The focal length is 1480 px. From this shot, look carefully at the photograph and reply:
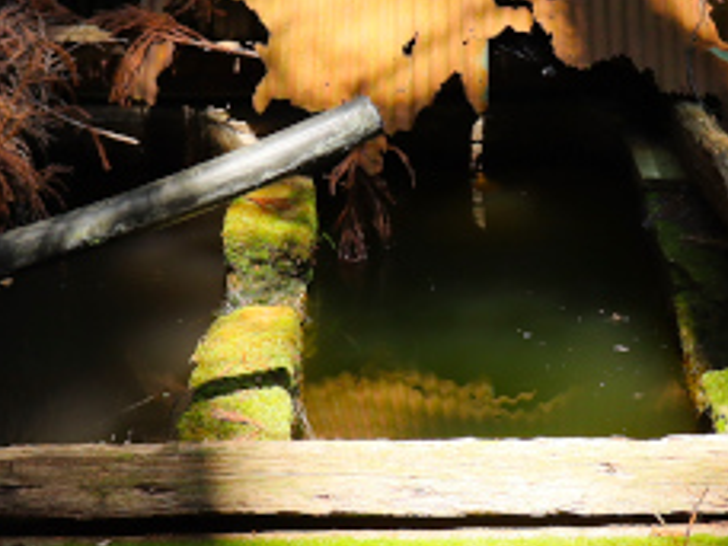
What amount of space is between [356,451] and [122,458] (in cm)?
59

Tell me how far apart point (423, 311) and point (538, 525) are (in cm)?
208

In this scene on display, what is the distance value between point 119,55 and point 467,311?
71.5 inches

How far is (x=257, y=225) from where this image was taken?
5.74 metres

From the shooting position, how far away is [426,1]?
6206 mm

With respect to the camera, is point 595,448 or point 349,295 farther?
point 349,295

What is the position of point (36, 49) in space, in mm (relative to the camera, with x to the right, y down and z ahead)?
(-1275, -876, 6004)

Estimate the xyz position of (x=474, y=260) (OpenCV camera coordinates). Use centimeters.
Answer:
(46, -5, 607)

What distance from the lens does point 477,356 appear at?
5.50m

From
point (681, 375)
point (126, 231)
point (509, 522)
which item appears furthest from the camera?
point (681, 375)

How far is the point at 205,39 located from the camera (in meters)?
6.23

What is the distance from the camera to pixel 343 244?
6091 mm

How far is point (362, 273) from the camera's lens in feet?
19.7

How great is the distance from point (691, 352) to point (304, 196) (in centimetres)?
179

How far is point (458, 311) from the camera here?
576cm

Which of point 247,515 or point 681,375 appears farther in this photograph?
point 681,375

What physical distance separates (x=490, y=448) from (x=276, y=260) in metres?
1.89

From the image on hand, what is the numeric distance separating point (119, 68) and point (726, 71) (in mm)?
2497

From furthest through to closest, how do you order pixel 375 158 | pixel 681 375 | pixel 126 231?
pixel 375 158
pixel 681 375
pixel 126 231

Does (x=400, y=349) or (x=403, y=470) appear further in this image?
(x=400, y=349)

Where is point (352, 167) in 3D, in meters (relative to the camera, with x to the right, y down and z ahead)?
(-0.04, -0.43, 6.15)

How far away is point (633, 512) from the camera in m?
3.74

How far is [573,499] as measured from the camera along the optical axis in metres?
3.74
